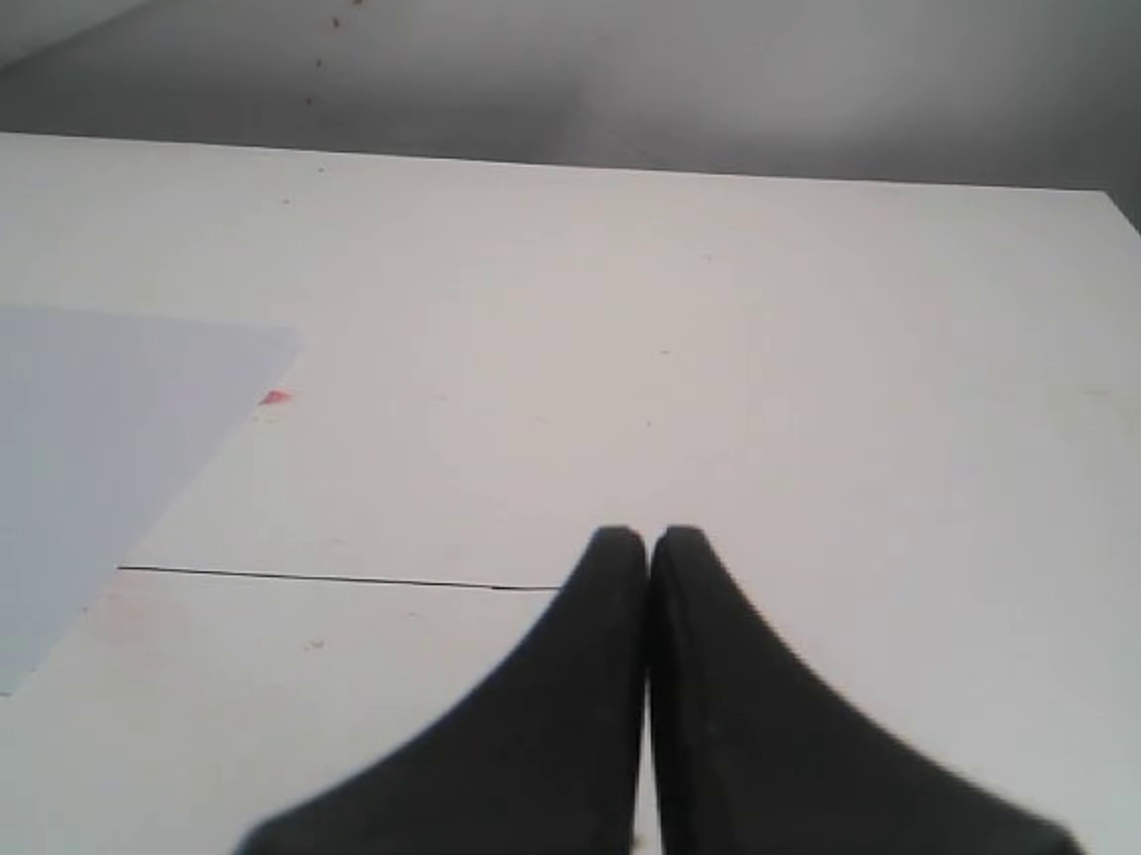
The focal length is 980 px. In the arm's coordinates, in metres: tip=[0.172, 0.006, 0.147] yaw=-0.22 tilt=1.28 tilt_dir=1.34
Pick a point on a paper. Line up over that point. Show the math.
Paper: pixel (116, 403)
Where the gripper would land: below the picture
Error right in the picture ≈ -0.218 m
Error up in the picture ≈ 0.261 m
Picture right, in the arm's axes = (cos(yaw), sin(yaw)) = (cos(-0.22), sin(-0.22)) = (0.976, -0.218)
Picture up, in the arm's axes = (-sin(yaw), cos(yaw)) = (0.218, 0.976)
Move = error right * picture right + error up * picture up = -0.218 * (0.976, -0.218) + 0.261 * (0.218, 0.976) = (-0.156, 0.302) m
Target = tip + move = (0.172, 0.006) + (-0.156, 0.302) = (0.016, 0.308) m
Length of the move = sqrt((-0.156)^2 + 0.302^2) = 0.340 m
Already lined up (within 0.02 m)? 0.340 >= 0.02, so no
